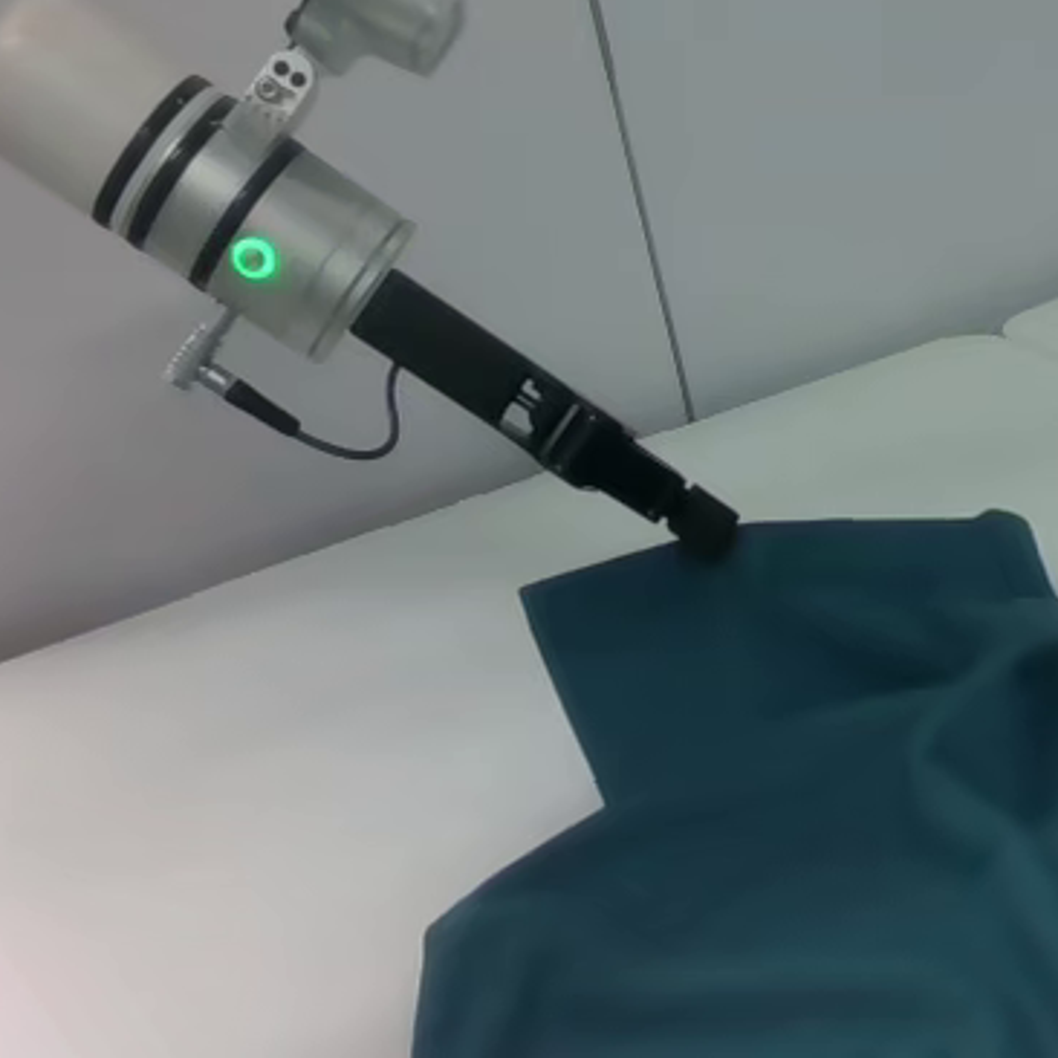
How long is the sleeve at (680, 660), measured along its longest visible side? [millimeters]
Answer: Approximately 185 mm
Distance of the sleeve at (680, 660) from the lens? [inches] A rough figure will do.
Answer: Approximately 25 in
